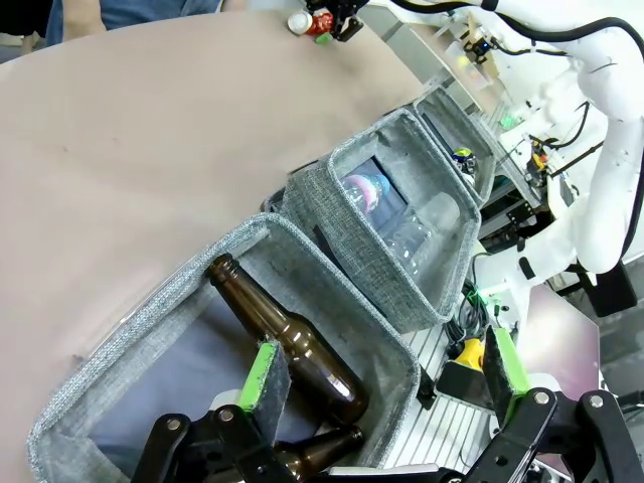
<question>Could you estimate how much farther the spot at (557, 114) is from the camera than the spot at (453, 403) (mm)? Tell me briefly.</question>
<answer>Looks like 757 mm.</answer>
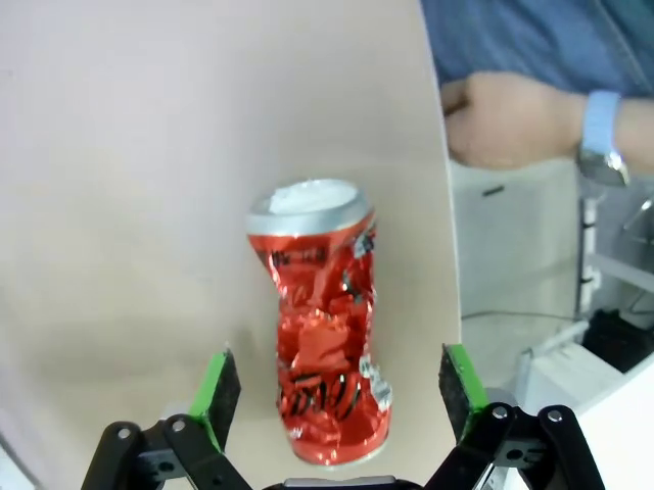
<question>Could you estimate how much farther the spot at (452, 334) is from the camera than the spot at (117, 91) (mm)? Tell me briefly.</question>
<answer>Looks like 63 mm.</answer>
